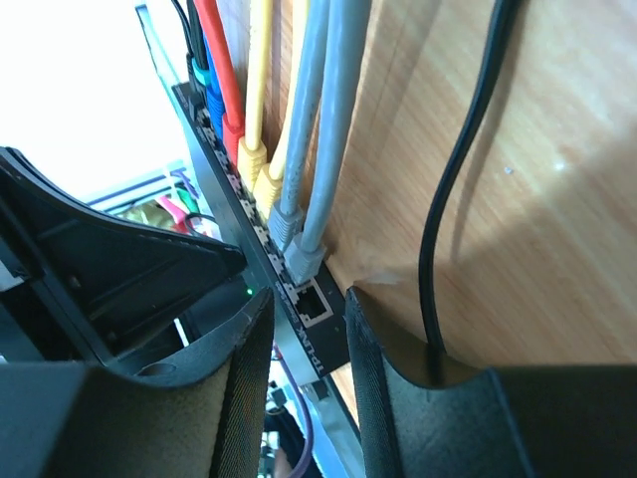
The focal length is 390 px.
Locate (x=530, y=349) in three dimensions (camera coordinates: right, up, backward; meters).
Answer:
(0.040, -0.020, -0.070)

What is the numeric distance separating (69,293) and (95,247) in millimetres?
22

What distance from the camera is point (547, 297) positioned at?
0.06 meters

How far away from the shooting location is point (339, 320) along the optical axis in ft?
0.50

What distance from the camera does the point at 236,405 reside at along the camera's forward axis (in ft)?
0.23

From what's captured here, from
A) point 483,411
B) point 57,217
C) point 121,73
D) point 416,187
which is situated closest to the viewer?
point 483,411

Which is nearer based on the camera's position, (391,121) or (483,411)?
(483,411)

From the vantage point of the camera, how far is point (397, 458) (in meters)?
0.07

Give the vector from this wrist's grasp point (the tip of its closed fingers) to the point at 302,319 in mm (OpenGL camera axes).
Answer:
(-4, -12, -2)

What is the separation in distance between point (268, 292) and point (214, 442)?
0.226 feet

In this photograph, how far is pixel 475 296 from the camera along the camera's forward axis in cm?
7.9

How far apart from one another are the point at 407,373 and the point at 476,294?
2.4cm

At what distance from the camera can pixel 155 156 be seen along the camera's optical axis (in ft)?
1.97

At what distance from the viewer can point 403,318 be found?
0.12m

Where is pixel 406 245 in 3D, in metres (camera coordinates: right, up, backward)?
(0.023, -0.002, -0.096)

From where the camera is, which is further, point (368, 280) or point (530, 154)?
point (368, 280)

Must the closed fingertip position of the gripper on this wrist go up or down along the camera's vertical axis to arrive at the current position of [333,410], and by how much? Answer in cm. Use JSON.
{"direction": "down", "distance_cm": 11.2}

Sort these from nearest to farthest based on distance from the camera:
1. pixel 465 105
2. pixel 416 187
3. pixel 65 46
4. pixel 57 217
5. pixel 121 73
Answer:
pixel 465 105 → pixel 416 187 → pixel 57 217 → pixel 65 46 → pixel 121 73

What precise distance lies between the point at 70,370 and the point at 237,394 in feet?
0.14

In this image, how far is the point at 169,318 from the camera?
7.47 inches

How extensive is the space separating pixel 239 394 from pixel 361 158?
6.2 cm

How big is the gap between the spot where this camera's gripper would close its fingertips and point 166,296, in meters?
0.08

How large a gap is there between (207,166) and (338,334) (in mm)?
101

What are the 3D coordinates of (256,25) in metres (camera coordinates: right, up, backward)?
(-0.016, 0.059, -0.107)

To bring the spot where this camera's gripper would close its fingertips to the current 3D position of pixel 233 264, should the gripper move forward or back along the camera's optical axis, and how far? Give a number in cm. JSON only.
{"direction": "forward", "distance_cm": 5.9}

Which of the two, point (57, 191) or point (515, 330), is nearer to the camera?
point (515, 330)

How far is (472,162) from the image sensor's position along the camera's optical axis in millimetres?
64
